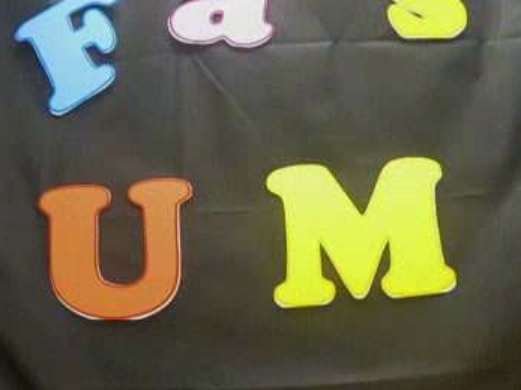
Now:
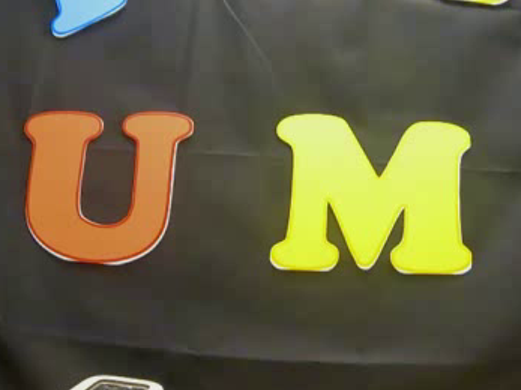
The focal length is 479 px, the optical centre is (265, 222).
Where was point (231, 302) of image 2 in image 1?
[245, 340]
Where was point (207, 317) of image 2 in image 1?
[228, 354]
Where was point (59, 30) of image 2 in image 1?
[56, 108]
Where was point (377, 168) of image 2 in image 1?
[360, 207]
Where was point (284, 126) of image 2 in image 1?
[272, 180]
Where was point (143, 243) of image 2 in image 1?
[160, 298]
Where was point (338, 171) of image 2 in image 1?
[325, 214]
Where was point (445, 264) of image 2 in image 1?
[432, 285]
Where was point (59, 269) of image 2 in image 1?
[88, 327]
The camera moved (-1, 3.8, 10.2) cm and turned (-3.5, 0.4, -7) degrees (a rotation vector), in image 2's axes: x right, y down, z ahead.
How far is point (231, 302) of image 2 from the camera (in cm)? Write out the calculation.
In image 1: (245, 340)
Lens distortion: too large to triangulate
Estimated depth ≈ 77.1 cm
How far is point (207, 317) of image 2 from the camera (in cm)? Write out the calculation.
In image 1: (228, 354)
Lens distortion: too large to triangulate
Estimated depth ≈ 77.1 cm
